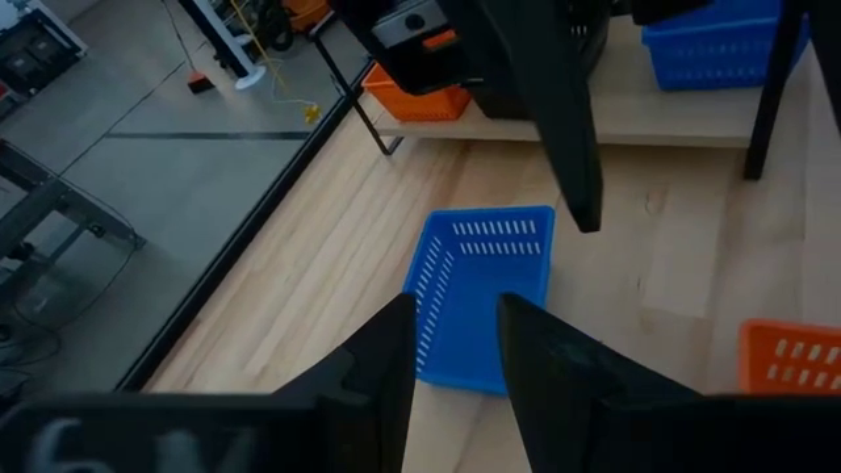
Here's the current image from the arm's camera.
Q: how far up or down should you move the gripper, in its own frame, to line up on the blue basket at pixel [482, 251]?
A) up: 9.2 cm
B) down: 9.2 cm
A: B) down: 9.2 cm
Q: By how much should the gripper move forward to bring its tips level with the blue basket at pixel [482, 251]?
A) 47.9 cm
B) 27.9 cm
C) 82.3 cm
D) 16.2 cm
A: B) 27.9 cm
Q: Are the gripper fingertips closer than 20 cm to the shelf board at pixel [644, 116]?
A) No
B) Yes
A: A) No
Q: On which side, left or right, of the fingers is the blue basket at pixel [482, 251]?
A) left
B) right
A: B) right
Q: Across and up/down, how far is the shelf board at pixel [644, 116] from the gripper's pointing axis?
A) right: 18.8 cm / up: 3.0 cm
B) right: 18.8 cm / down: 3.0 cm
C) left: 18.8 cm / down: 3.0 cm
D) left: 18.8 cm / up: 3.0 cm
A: A) right: 18.8 cm / up: 3.0 cm
